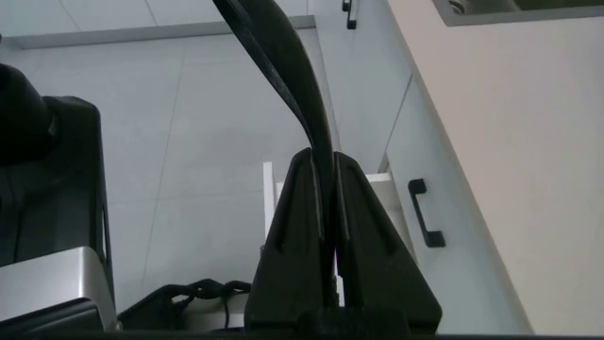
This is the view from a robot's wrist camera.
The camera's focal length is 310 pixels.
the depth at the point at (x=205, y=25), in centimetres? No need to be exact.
Roughly 158 cm.
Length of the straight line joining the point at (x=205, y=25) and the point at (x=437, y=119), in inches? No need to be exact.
Roughly 61 in.
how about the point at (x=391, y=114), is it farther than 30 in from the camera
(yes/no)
No.
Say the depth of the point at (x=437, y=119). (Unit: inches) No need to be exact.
Roughly 14 in.
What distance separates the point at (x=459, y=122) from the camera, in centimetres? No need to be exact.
Roughly 36 cm.
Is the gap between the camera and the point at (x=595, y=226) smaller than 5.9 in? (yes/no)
No.
